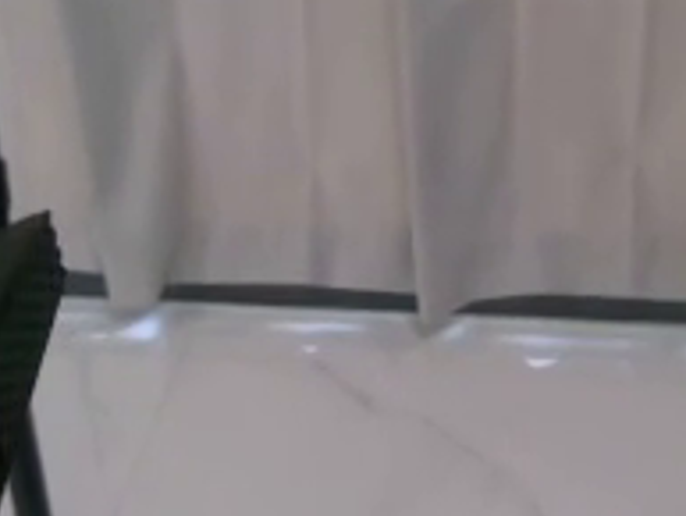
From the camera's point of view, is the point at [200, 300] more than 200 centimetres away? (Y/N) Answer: N
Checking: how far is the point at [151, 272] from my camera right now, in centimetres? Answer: ~150.7 centimetres
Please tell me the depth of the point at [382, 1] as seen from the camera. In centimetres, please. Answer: ~138.0 centimetres
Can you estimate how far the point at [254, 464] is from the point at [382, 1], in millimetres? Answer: ~563 millimetres
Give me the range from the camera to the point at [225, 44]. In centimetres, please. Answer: ~142.3 centimetres
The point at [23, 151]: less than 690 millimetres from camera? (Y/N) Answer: N
